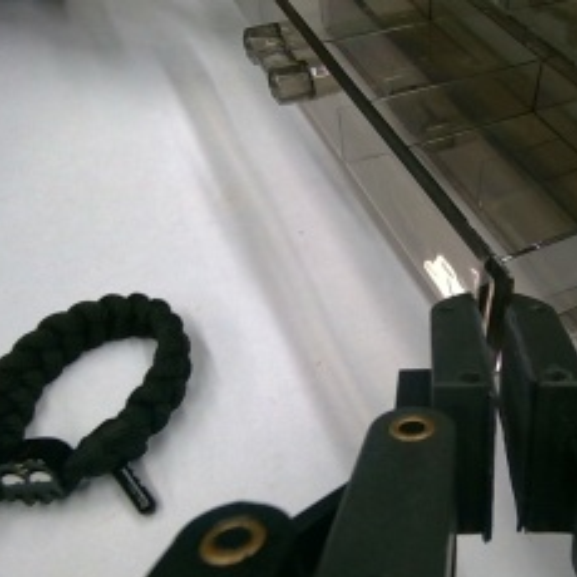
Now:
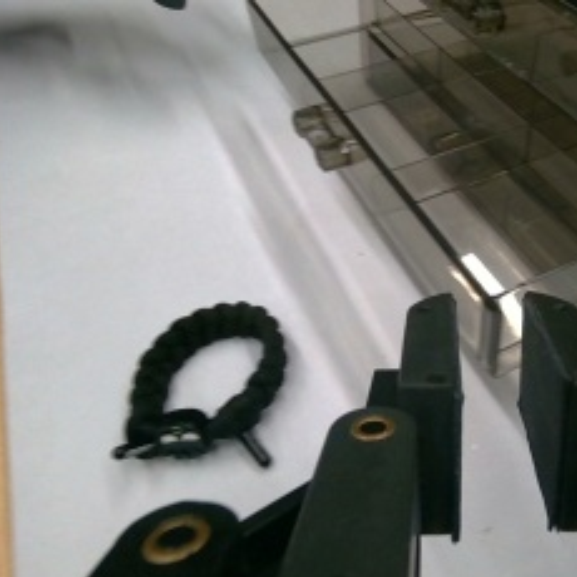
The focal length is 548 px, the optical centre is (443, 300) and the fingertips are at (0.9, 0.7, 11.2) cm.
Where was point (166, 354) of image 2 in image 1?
[33, 361]
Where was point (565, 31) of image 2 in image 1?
out of view
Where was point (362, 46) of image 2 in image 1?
out of view
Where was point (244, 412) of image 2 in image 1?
[119, 442]
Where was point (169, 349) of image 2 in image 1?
[37, 355]
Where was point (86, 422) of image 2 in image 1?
out of view
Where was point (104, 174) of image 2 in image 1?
out of view
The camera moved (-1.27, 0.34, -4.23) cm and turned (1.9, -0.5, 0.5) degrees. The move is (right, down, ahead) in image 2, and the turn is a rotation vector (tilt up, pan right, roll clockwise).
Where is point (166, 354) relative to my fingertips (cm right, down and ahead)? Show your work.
In image 1: (33, 361)
Lens distortion: small
Without the rotation = (33, 361) rotated by (-1.9, 0.5, -0.5) degrees = (39, 383)
Disparity in x = 39 - 166 = -127 px
Pixels from centre = 39 - 443 = -404 px
Depth = (focal length * move right - pixels from centre * move ahead) / disparity = (548 * (-1.27) - (-404) * (-4.23)) / (-127) = (-695.96 - 1708.92) / (-127) = -2404.88 / (-127) = 18.9 cm
Right of the camera = (x - centre x) * depth / focal length = (166 - 443) * 18.9 / 548 = -9.6 cm
Down from the camera = (y - centre y) * depth / focal length = (354 - 300) * 18.9 / 548 = 1.9 cm
From the fingertips = (right, down, depth) - fingertips = (-9.6, 1.9, 18.9) - (0.9, 0.7, 11.2) = (-10.5, 1.2, 7.7) cm
Between the fingers? no
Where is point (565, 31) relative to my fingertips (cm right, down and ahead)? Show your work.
In image 1: out of view, so can't triangulate
Depth ≈ 16.7 cm
Right of the camera = (x - centre x) * depth / focal length = (565 - 443) * 16.7 / 548 = 3.7 cm
Down from the camera = (y - centre y) * depth / focal length = (31 - 300) * 16.7 / 548 = -8.2 cm
From the fingertips = (right, down, depth) - fingertips = (3.7, -8.2, 16.7) - (0.9, 0.7, 11.2) = (2.8, -8.9, 5.5) cm
Between the fingers? no
